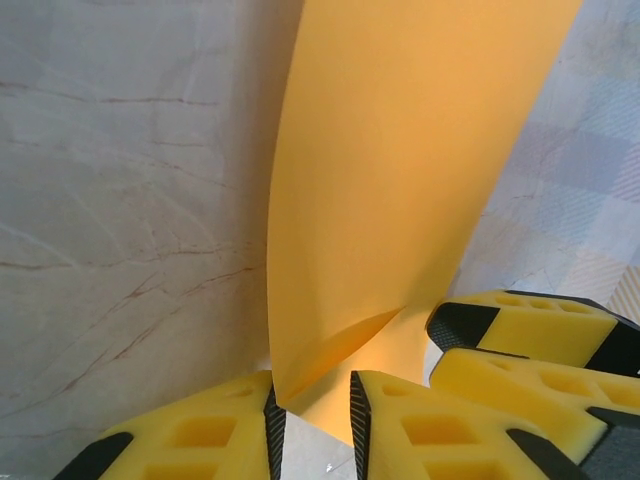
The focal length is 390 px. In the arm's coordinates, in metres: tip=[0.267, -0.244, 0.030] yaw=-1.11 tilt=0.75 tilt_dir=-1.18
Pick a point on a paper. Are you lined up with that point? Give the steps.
Paper: pixel (401, 150)
Spot straight below the gripper: (299, 374)
Gap right in the picture ≈ 0.038 m
Gap up in the picture ≈ 0.048 m
Picture right, in the arm's axes = (cos(yaw), sin(yaw)) = (cos(-1.11), sin(-1.11)) = (0.445, -0.896)
Picture up, in the arm's axes = (-sin(yaw), cos(yaw)) = (0.896, 0.445)
Move = gap right · picture right + gap up · picture up = 0.038 · (0.445, -0.896) + 0.048 · (0.896, 0.445) = (0.060, -0.013) m
Goal = tip + move = (0.267, -0.244) + (0.060, -0.013) = (0.327, -0.257) m
Distance to move = √(0.060² + (-0.013)²) = 0.061 m
Lined up (within 0.02 m)? 0.061 ≥ 0.02, so no
